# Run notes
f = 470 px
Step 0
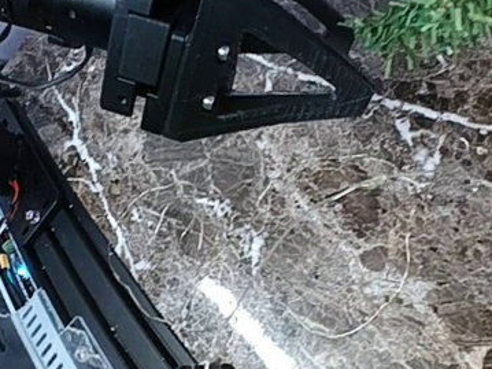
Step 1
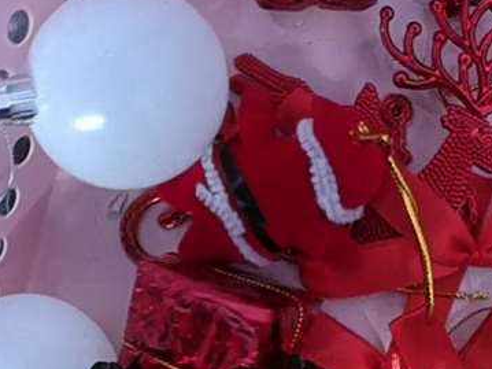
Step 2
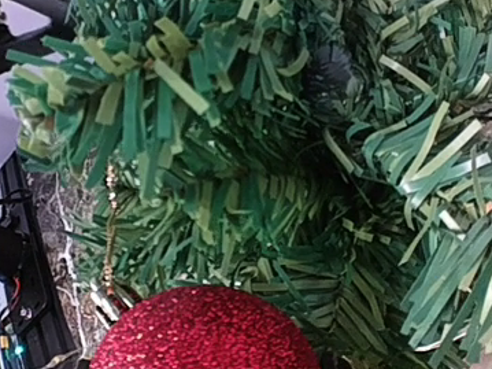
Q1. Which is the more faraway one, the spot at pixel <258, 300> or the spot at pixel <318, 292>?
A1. The spot at pixel <318, 292>

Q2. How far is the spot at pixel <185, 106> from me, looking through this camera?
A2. About 3.1 inches

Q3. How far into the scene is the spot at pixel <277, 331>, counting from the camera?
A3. About 3.2 inches

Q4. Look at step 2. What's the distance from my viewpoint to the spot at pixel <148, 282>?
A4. About 4.9 inches

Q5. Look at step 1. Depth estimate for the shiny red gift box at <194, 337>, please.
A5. About 3.7 inches

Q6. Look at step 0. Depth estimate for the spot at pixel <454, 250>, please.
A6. About 9.9 inches

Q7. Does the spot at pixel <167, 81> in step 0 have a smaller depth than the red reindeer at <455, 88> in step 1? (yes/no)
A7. No

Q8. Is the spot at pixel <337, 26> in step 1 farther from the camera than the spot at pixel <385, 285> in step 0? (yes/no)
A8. No

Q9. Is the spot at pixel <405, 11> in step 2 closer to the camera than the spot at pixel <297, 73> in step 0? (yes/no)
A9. Yes

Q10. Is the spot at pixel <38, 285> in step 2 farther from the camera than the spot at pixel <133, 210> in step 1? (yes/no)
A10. Yes

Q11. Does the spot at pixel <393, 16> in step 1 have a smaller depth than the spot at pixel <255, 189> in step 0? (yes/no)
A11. Yes

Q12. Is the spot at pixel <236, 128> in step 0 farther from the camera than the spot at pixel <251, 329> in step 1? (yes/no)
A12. Yes

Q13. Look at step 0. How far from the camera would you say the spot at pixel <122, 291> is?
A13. About 13.5 inches

